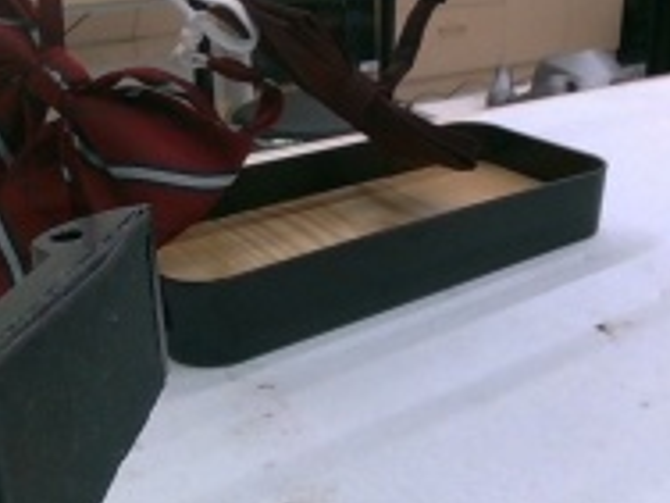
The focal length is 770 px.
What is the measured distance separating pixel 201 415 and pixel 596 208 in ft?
0.62

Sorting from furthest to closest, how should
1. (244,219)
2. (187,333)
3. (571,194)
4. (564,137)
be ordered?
(564,137)
(244,219)
(571,194)
(187,333)

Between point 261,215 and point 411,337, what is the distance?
0.11 metres

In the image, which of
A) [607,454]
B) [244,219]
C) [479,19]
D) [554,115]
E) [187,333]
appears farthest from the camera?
[479,19]

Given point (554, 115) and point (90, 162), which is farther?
point (554, 115)

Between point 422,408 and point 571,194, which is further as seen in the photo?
point 571,194

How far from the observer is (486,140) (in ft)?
1.27

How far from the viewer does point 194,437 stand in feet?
0.71

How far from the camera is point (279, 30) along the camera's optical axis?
0.996ft

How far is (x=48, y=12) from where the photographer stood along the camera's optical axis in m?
0.25

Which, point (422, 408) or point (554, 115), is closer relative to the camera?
point (422, 408)

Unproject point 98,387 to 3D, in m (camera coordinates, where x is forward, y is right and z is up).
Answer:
(0.083, -0.024, -0.014)

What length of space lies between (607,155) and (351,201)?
17.3 centimetres

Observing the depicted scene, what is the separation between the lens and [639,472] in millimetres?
193

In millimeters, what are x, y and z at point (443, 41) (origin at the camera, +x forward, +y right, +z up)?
(3249, 471, 905)

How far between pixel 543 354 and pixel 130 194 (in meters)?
0.14

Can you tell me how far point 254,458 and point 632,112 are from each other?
1.331 ft

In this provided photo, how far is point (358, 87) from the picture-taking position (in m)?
0.33

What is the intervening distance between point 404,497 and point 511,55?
138.50 inches

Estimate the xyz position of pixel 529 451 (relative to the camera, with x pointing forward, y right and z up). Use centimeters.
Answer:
(20.3, 5.2, -5.3)

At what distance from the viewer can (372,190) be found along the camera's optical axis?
36.1 cm

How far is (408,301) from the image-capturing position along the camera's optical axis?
279 millimetres

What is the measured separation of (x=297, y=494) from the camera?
193mm
